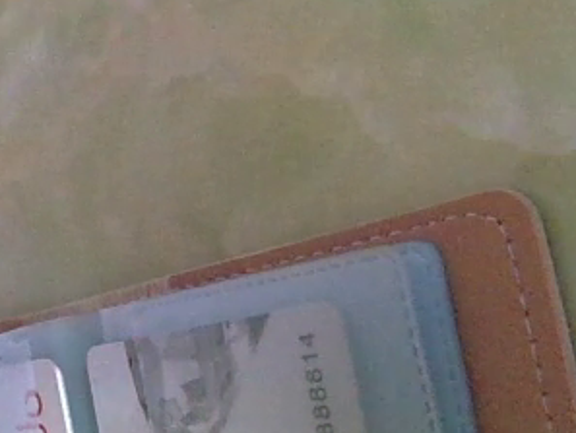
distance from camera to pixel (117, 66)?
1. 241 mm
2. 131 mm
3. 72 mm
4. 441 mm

2. 131 mm

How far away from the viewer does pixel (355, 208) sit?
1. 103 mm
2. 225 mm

1. 103 mm

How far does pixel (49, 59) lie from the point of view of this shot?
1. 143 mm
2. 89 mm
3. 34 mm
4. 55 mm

1. 143 mm

